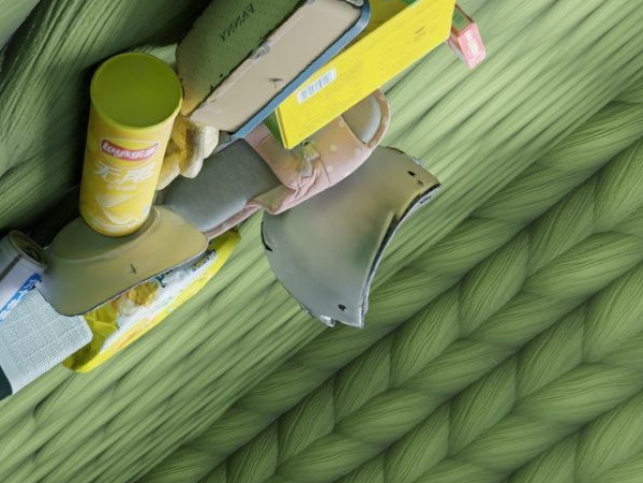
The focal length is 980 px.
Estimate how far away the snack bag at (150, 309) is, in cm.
120.9
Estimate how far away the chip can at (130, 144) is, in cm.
84.1
